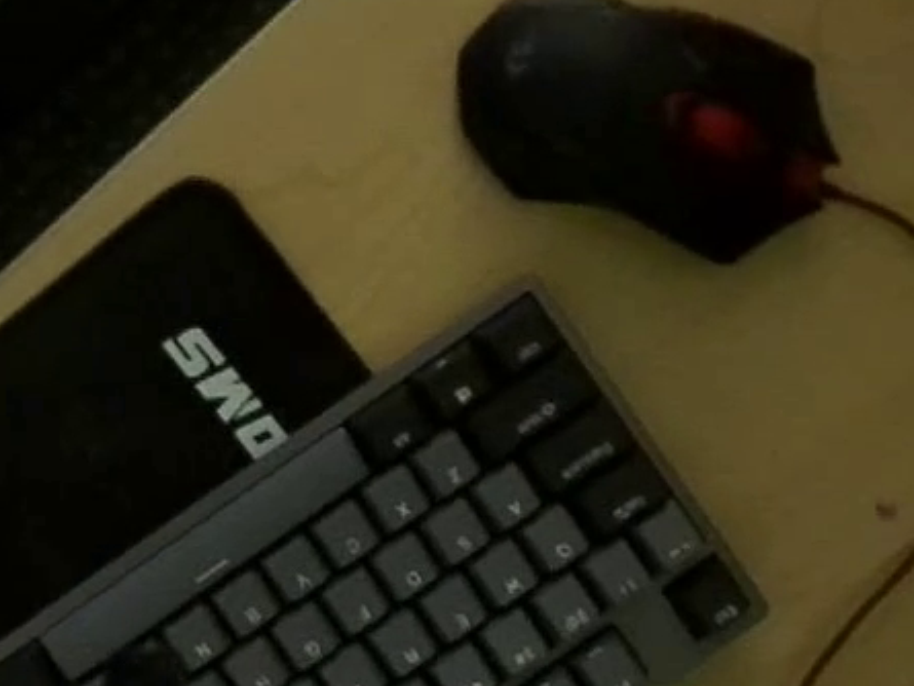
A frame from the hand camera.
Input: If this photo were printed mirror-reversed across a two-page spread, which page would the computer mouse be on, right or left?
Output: left
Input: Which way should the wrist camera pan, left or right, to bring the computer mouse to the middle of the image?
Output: right
